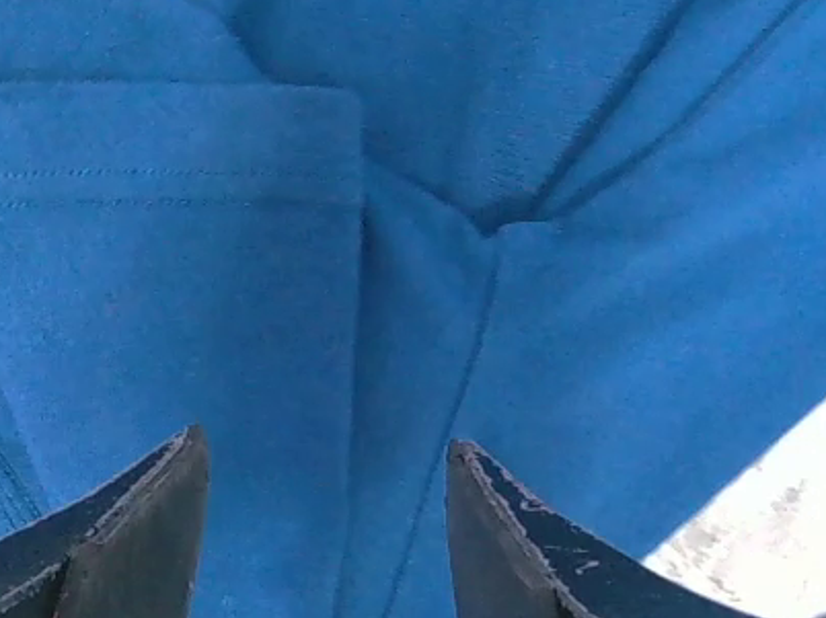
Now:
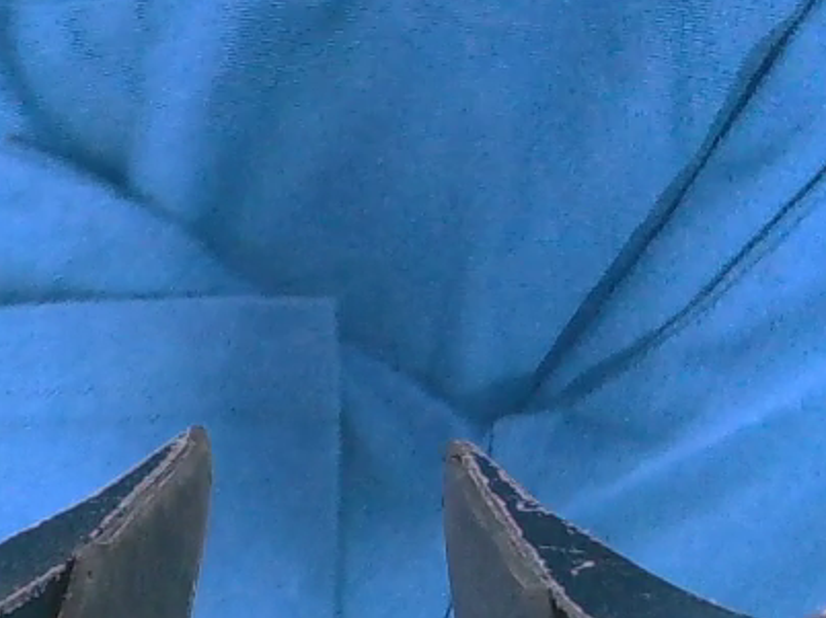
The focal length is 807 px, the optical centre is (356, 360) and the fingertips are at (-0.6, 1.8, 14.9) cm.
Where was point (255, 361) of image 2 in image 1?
[284, 149]
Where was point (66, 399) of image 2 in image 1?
[103, 179]
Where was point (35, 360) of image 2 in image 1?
[75, 140]
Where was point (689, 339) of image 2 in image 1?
[678, 153]
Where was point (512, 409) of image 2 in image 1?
[517, 218]
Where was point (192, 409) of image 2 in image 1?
[223, 194]
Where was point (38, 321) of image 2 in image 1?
[79, 100]
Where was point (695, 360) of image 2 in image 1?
[684, 170]
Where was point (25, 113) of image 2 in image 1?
out of view
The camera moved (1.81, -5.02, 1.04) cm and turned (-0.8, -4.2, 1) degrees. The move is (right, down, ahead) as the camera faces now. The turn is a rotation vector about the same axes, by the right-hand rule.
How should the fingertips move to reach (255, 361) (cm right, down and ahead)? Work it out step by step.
Match in image 1: (284, 149)
Lens distortion: small
Corrected for the turn = (284, 149) rotated by (0.8, 4.2, -1) degrees = (339, 139)
Parallax in y = 139 - 361 = -222 px
Pixels from centre = 139 - 360 = -221 px
Depth = (focal length · move down - pixels from centre · move ahead) / parallax = (807 · (-5.02) - (-221) · 1.04) / (-222) = (-4051.14 - (-229.84)) / (-222) = -3821.3 / (-222) = 17.2 cm
Right of the camera = (x - centre x) · depth / focal length = (255 - 356) · 17.2 / 807 = -2.2 cm
Down from the camera = (y - centre y) · depth / focal length = (361 - 360) · 17.2 / 807 = 0.0 cm
Offset = (right, down, depth) - fingertips = (-2.2, 0.0, 17.2) - (-0.6, 1.8, 14.9) = (-1.6, -1.8, 2.3) cm
Between the fingers? no
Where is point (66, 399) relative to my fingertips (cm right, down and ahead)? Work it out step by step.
Match in image 1: (103, 179)
Lens distortion: small
Corrected for the turn = (103, 179) rotated by (0.8, 4.2, -1) degrees = (163, 175)
Parallax in y = 175 - 399 = -224 px
Pixels from centre = 175 - 360 = -185 px
Depth = (focal length · move down - pixels from centre · move ahead) / parallax = (807 · (-5.02) - (-185) · 1.04) / (-224) = (-4051.14 - (-192.4)) / (-224) = -3858.74 / (-224) = 17.2 cm
Right of the camera = (x - centre x) · depth / focal length = (66 - 356) · 17.2 / 807 = -6.2 cm
Down from the camera = (y - centre y) · depth / focal length = (399 - 360) · 17.2 / 807 = 0.8 cm
Offset = (right, down, depth) - fingertips = (-6.2, 0.8, 17.2) - (-0.6, 1.8, 14.9) = (-5.6, -1.0, 2.3) cm
Between the fingers? no
